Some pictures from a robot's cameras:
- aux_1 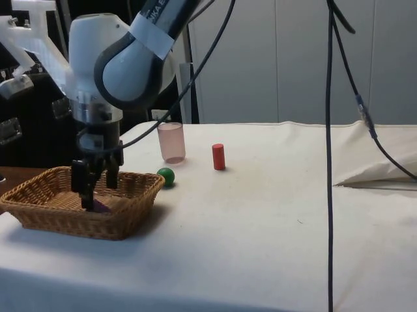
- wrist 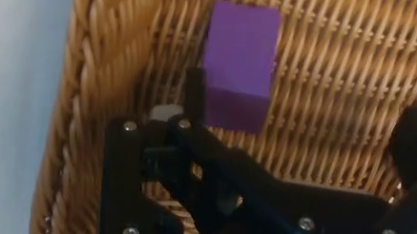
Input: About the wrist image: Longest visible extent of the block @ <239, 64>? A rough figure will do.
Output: 6 centimeters
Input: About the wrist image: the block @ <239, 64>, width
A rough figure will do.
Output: 3 centimeters
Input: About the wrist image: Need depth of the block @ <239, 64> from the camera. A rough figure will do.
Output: 25 centimeters
